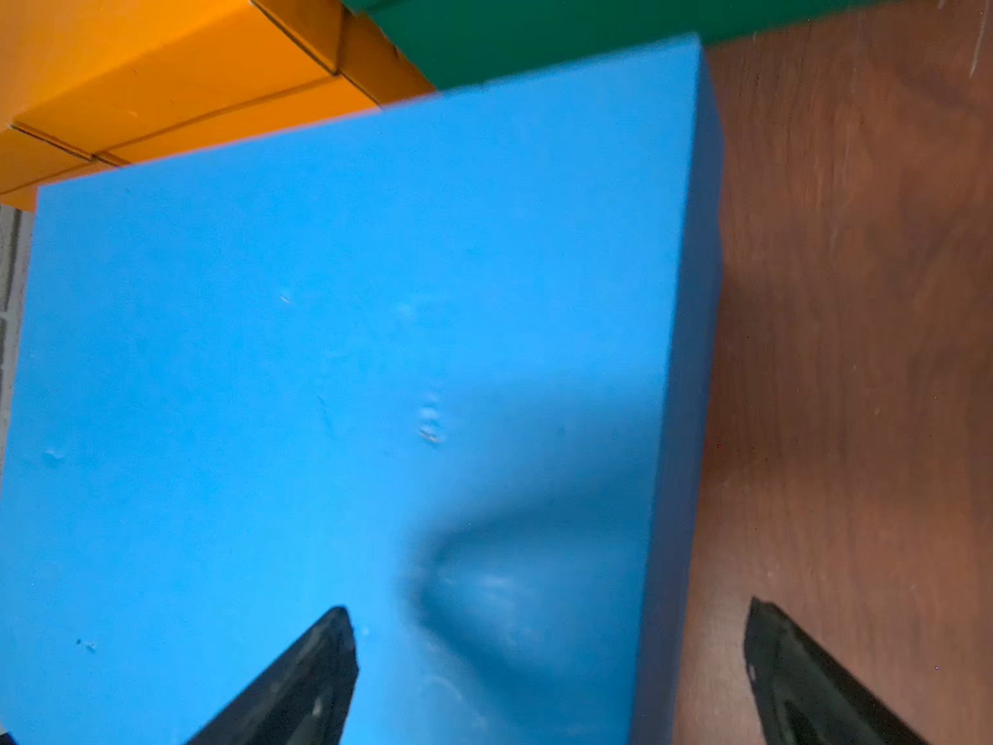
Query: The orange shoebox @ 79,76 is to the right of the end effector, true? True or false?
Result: false
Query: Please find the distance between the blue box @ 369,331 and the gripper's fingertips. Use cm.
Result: roughly 8.6 cm
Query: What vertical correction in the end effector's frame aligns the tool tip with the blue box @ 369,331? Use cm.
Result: up by 4.7 cm
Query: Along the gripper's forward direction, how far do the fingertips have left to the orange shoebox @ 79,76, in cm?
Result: roughly 20.4 cm
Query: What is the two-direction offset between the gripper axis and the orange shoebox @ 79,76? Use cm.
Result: left by 25.1 cm / up by 12.0 cm
